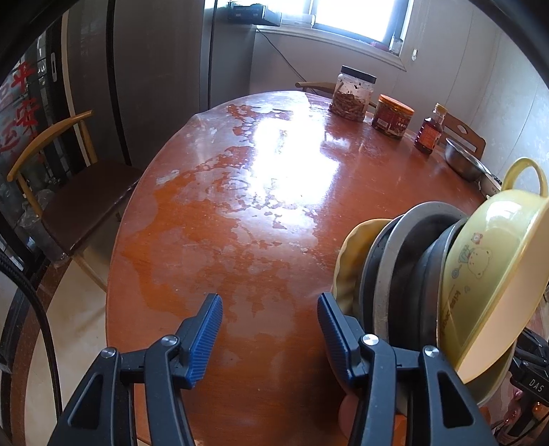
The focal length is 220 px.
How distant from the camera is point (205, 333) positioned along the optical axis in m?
0.086

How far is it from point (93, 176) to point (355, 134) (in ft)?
3.292

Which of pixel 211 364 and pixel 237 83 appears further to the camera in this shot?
pixel 237 83

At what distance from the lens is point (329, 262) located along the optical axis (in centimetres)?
18.7

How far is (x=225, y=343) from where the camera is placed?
0.419ft

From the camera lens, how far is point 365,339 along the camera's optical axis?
7.2 cm

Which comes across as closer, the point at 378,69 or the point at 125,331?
the point at 125,331

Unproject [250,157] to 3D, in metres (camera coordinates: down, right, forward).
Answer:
(-0.089, -0.032, 0.285)

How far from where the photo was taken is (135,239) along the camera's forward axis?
0.170 m

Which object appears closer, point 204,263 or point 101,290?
point 204,263

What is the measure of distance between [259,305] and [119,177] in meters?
0.876

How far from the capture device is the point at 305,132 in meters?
0.375

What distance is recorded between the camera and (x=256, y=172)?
262mm

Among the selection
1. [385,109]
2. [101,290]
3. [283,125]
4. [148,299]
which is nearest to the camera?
[148,299]

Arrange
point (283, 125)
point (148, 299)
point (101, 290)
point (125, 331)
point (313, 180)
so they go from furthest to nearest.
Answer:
1. point (101, 290)
2. point (283, 125)
3. point (313, 180)
4. point (148, 299)
5. point (125, 331)

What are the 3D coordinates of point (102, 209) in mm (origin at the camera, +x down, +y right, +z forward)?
(-63, -605, 593)

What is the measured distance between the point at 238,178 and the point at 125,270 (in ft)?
0.517

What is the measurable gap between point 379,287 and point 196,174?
225 millimetres

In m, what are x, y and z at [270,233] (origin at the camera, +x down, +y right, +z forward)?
(0.010, -0.003, 0.199)

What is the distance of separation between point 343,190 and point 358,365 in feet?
0.756

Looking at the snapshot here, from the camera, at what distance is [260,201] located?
8.94 inches

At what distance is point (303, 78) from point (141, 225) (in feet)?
4.424

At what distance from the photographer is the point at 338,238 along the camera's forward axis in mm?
209
